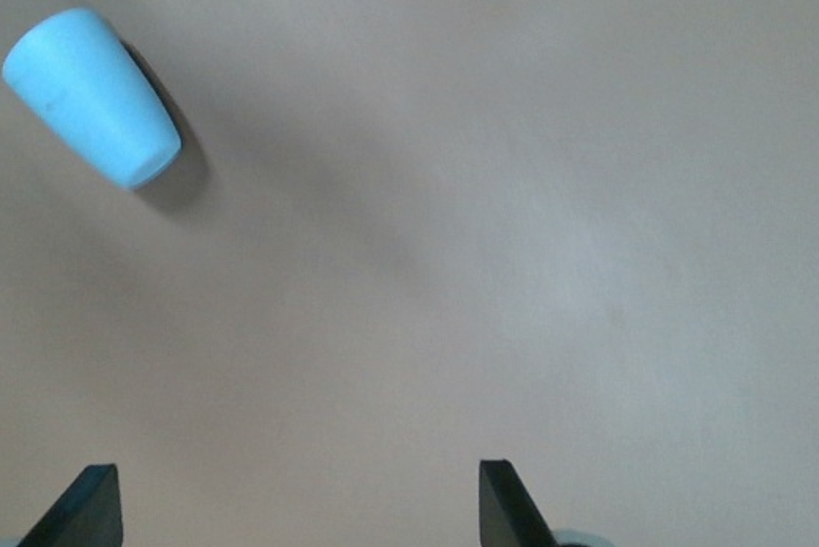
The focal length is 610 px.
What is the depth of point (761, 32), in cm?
38.4
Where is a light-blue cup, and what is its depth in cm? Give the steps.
Pixel: (70, 68)
Endpoints: (60, 135), (134, 62)
Size in the image = √((134 − 60)² + (135 − 62)²) = 104 px
Actual size ≈ 7.0 cm
Depth = focal length × actual size ÷ size in the image = 610 × 7.0 ÷ 104 = 41.1 cm
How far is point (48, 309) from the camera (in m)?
0.479
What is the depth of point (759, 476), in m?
0.415
